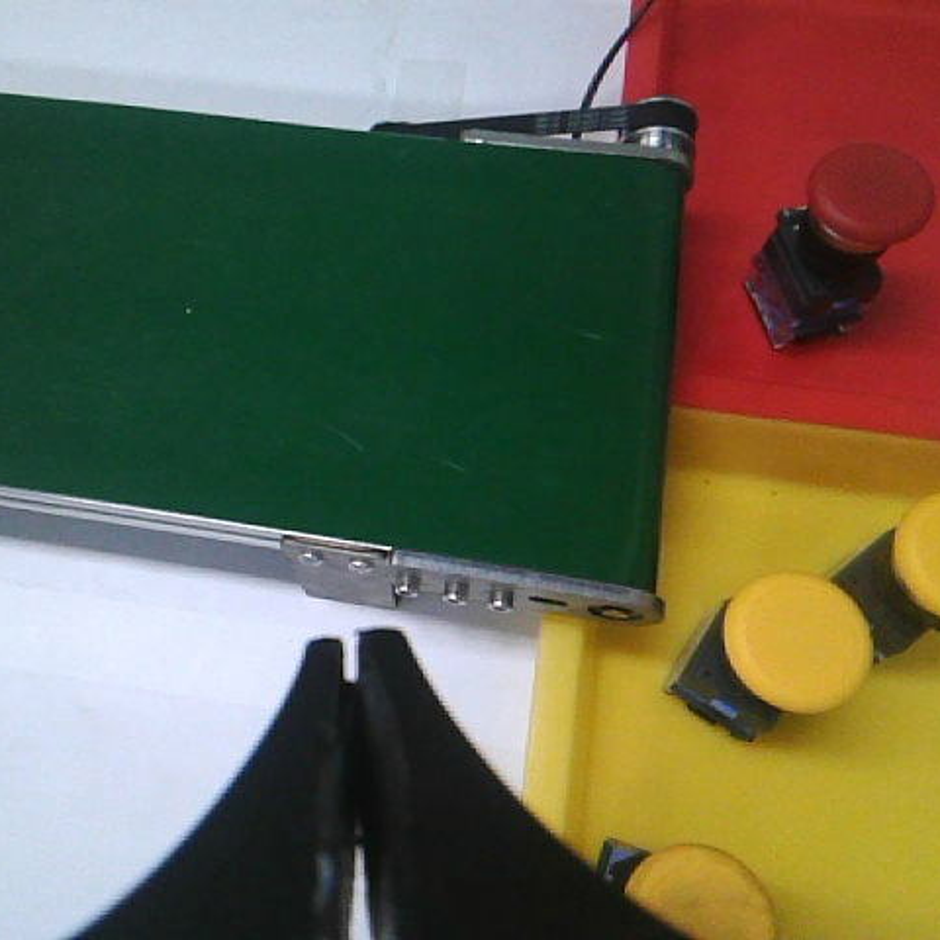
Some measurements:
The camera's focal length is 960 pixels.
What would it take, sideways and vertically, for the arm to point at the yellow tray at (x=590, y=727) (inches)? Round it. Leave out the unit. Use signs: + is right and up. (+3, -5)
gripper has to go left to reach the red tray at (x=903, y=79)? No
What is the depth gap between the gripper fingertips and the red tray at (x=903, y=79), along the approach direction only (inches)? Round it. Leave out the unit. 14
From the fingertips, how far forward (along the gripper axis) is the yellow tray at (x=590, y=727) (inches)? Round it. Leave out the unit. 7
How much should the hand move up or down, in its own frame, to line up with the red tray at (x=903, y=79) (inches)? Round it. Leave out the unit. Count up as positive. +3
